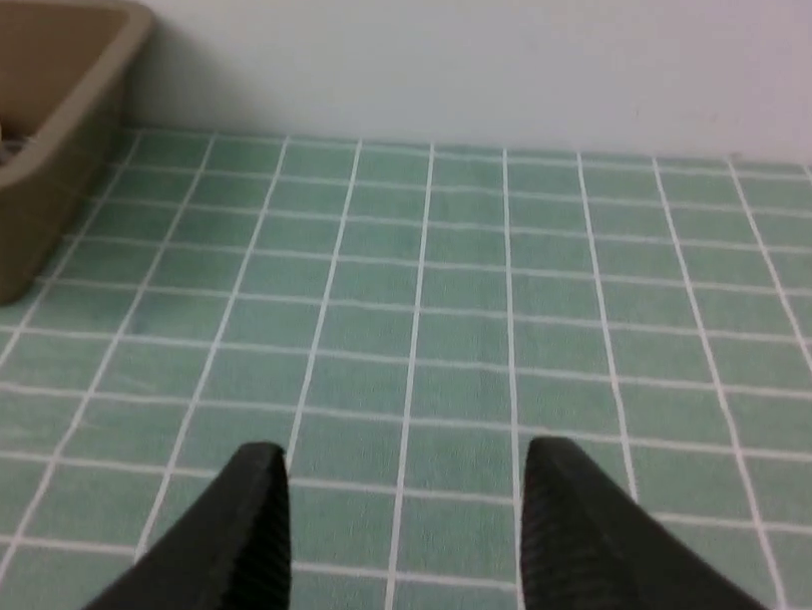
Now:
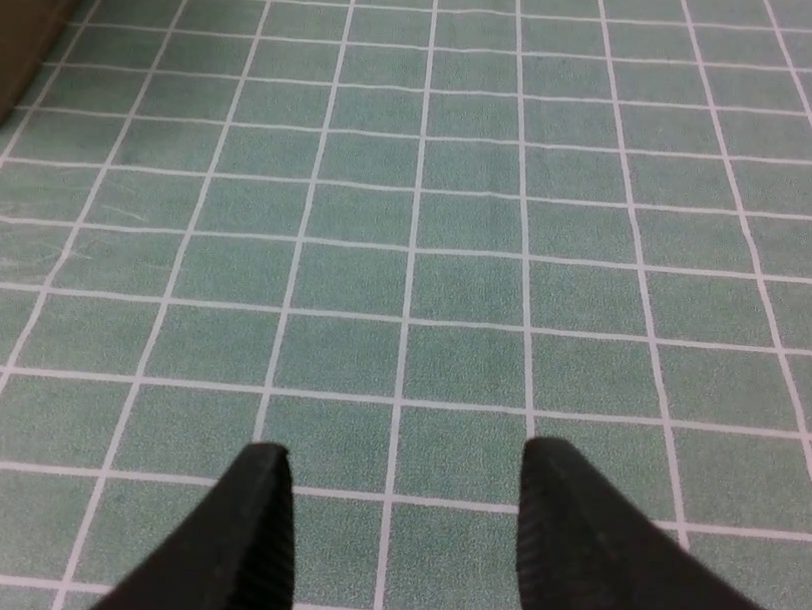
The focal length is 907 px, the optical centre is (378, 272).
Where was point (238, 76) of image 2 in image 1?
[244, 249]
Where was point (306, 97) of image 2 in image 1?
[308, 270]
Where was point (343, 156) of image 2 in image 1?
[342, 326]
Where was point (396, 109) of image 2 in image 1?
[392, 282]
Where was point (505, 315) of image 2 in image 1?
[496, 487]
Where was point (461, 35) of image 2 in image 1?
[453, 212]
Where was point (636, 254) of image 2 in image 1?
[619, 427]
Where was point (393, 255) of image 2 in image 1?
[388, 425]
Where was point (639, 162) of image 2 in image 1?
[620, 336]
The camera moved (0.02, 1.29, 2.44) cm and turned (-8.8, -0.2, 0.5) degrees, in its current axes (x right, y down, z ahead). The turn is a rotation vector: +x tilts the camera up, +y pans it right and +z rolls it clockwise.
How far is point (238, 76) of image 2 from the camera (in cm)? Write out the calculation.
In image 1: (244, 249)
Lens distortion: small
Corrected for the turn = (244, 249) rotated by (8.8, 0.2, -0.5) degrees = (244, 109)
Shift in y = 109 - 76 = 33 px
Pixels from centre = 109 - 272 = -163 px
Depth = (focal length * move down - pixels from centre * move ahead) / shift = (907 * 1.29 - (-163) * 2.44) / 33 = (1170.03 - (-397.72)) / 33 = 1567.75 / 33 = 47.5 cm
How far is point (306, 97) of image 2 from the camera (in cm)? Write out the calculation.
In image 1: (308, 270)
Lens distortion: small
Corrected for the turn = (308, 270) rotated by (8.8, 0.2, -0.5) degrees = (310, 130)
Shift in y = 130 - 97 = 33 px
Pixels from centre = 130 - 272 = -142 px
Depth = (focal length * move down - pixels from centre * move ahead) / shift = (907 * 1.29 - (-142) * 2.44) / 33 = (1170.03 - (-346.48)) / 33 = 1516.51 / 33 = 46.0 cm
